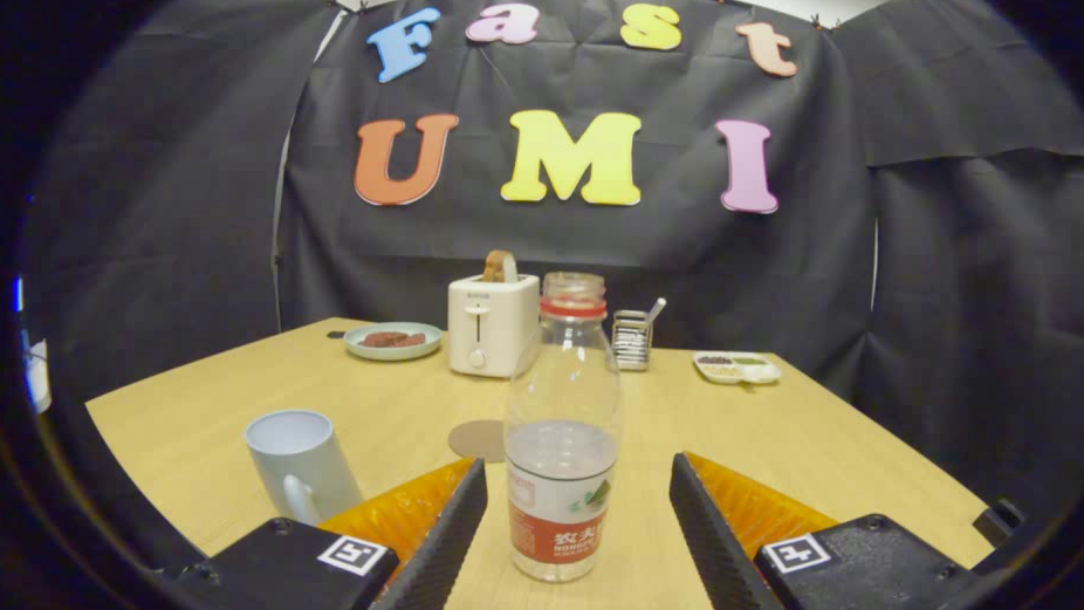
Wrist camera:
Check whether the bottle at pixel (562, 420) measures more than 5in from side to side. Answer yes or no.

No.

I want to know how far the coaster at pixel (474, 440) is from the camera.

37.7cm.

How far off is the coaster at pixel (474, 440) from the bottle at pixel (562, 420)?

25.2cm.

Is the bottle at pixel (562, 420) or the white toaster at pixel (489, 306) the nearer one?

The bottle.

